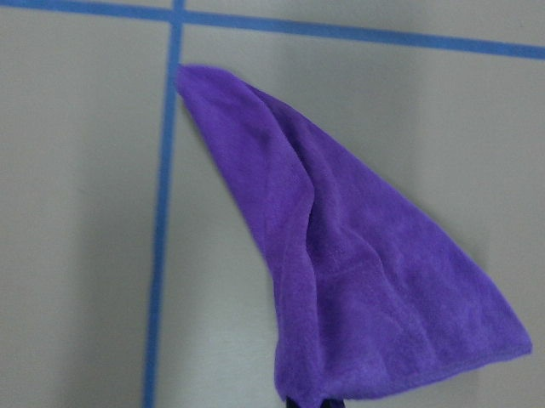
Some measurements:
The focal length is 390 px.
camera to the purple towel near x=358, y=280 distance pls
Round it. 27 cm from the camera.
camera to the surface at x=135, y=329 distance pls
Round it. 30 cm from the camera.
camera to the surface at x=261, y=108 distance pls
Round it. 28 cm from the camera.
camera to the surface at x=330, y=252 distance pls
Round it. 27 cm from the camera.
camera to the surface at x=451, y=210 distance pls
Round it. 30 cm from the camera.
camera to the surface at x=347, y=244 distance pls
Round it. 27 cm from the camera.
